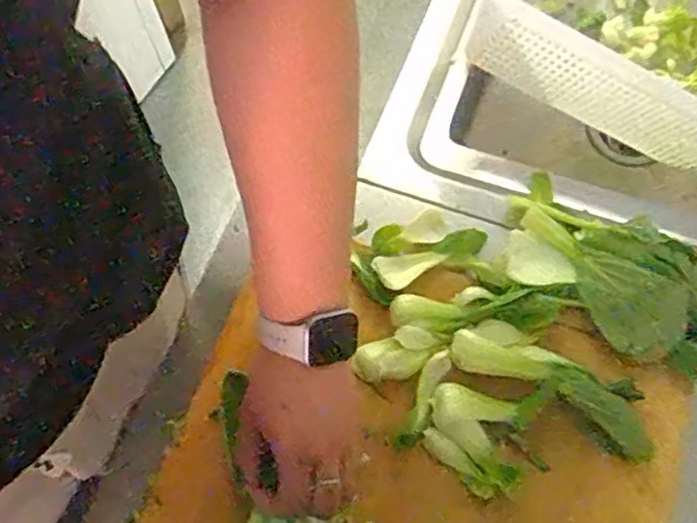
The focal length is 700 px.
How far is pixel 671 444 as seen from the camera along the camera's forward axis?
0.548 metres

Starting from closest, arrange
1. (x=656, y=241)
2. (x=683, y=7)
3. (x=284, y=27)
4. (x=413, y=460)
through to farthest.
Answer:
(x=284, y=27) < (x=413, y=460) < (x=656, y=241) < (x=683, y=7)

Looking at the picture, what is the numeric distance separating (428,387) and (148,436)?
0.244 m

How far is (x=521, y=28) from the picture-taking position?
2.057 ft

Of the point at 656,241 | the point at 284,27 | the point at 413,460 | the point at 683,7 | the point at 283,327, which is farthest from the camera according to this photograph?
the point at 683,7

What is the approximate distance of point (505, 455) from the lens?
0.548m

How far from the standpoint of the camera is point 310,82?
1.502 ft

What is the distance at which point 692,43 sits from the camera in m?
0.827

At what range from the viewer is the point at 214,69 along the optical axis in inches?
18.57

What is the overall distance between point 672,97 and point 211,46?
42.4 centimetres

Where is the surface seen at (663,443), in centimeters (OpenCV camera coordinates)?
(25.0, 14.5, 54.7)

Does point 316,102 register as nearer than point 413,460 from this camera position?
Yes

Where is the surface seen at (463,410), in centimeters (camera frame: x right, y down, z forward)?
(9.3, 12.0, 55.8)

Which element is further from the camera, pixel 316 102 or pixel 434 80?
pixel 434 80

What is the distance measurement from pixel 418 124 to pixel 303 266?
0.312m

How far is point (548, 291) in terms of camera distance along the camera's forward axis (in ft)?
1.973

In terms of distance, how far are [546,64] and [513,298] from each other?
0.243 meters

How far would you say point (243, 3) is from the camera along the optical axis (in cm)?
45.2

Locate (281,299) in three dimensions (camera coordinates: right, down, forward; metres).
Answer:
(-0.049, 0.028, 0.504)

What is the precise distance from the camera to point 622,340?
1.882 ft

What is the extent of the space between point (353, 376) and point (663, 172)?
54.6 cm

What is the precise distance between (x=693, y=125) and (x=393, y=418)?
0.393 m

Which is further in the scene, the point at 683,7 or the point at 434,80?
the point at 683,7
